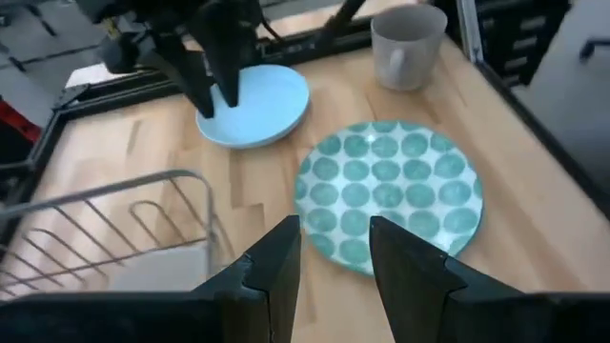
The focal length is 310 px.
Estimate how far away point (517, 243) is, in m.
0.318
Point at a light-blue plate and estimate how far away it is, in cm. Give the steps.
Pixel: (249, 125)
Edges: (203, 135), (305, 79)
Apparent size = √((305 − 203)² + (135 − 79)²) = 116 px
True size ≈ 18.3 cm
Distance from the camera = focal length × true size ÷ apparent size = 310 × 18.3 ÷ 116 = 48.9 cm
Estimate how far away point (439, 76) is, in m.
0.487
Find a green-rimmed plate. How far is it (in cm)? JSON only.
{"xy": [386, 170], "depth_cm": 38.6}
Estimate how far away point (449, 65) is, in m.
0.500
